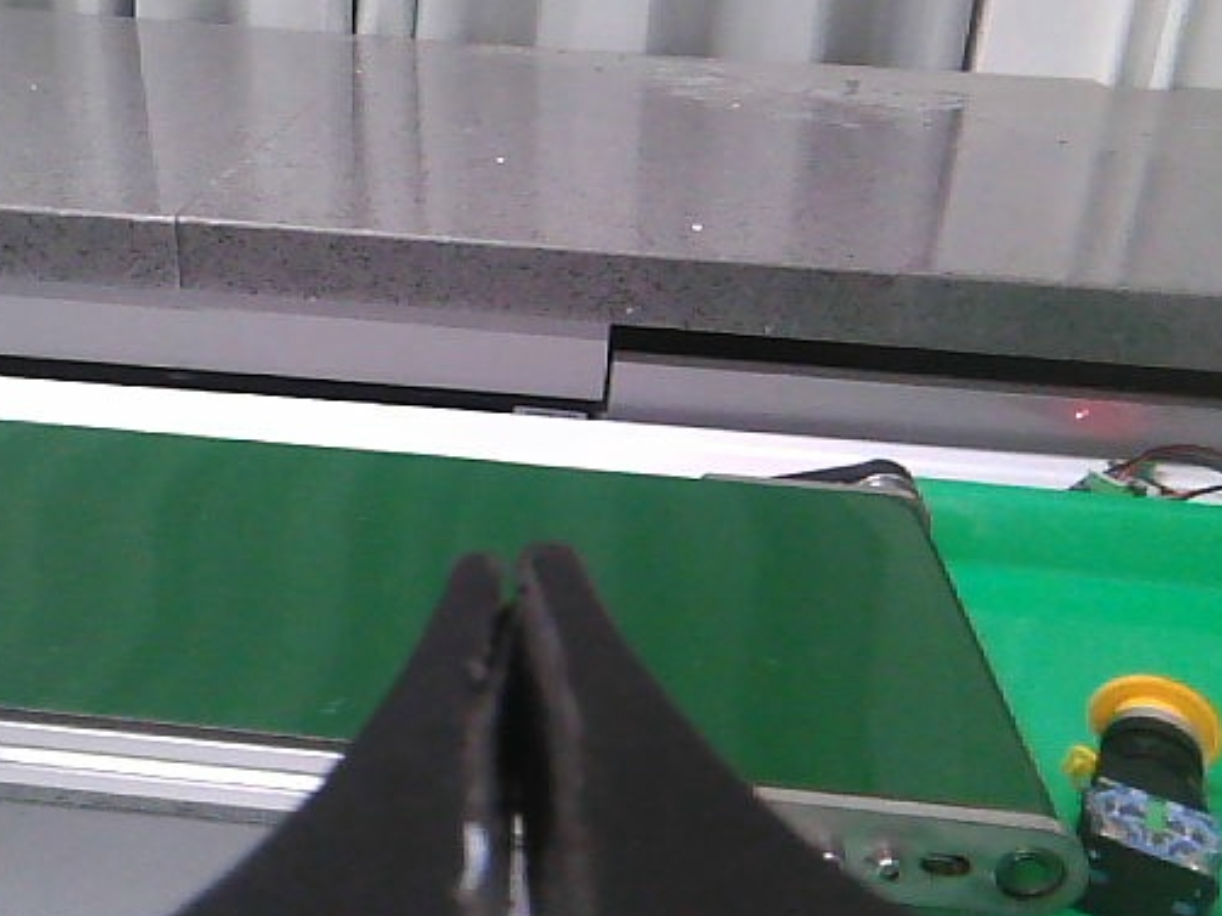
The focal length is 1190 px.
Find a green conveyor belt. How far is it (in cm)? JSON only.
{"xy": [341, 564], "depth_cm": 37.1}
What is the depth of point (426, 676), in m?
0.09
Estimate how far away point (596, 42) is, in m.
1.18
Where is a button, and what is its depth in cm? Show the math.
Location: (1150, 790)
Opposite edges: (1082, 801), (1208, 801)
Size in the image = 1208 - 1082 = 126 px
Physical size ~ 3.9 cm
Depth = focal length * physical size / size in the image = 1190 * 3.9 / 126 = 36.8 cm
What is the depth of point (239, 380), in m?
0.64
